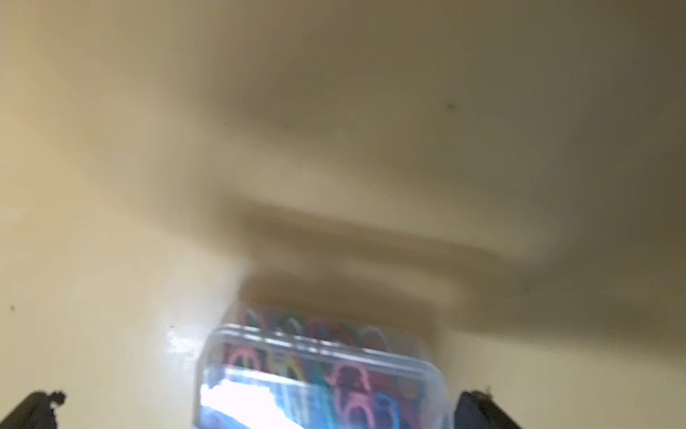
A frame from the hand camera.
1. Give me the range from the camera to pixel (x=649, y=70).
10.5 centimeters
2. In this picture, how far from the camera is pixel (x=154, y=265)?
12.4 centimeters
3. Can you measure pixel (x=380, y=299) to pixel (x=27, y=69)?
10.7 centimeters
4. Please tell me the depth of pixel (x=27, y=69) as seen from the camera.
10.8 centimeters
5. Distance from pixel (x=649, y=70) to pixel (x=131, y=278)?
12.8 centimeters
